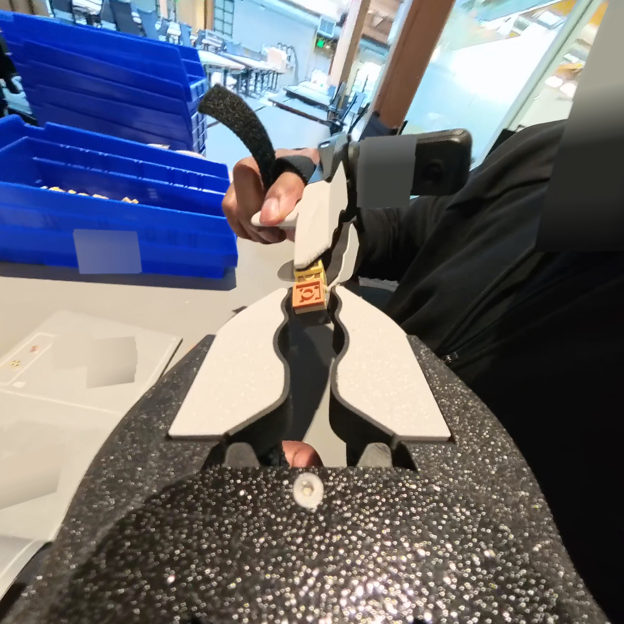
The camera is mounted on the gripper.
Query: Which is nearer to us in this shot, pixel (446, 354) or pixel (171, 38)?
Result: pixel (446, 354)
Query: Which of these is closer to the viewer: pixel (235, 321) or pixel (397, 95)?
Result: pixel (235, 321)
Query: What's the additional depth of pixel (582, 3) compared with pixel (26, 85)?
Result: 1.40 m
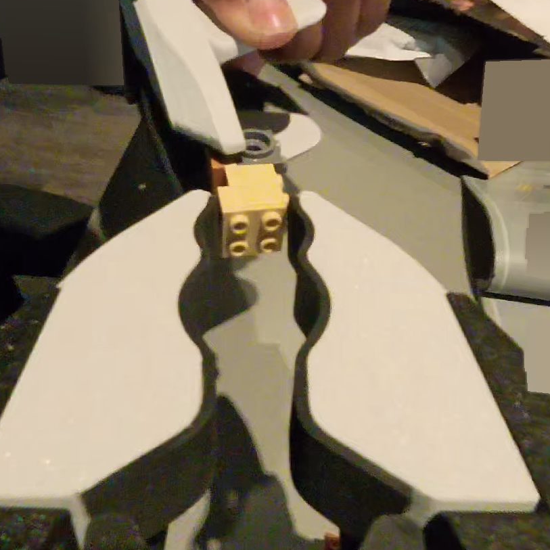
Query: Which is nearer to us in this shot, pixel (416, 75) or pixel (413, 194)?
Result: pixel (413, 194)
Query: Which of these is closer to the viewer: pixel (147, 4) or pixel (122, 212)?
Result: pixel (147, 4)
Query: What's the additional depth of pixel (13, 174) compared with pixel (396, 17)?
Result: 1.03 m
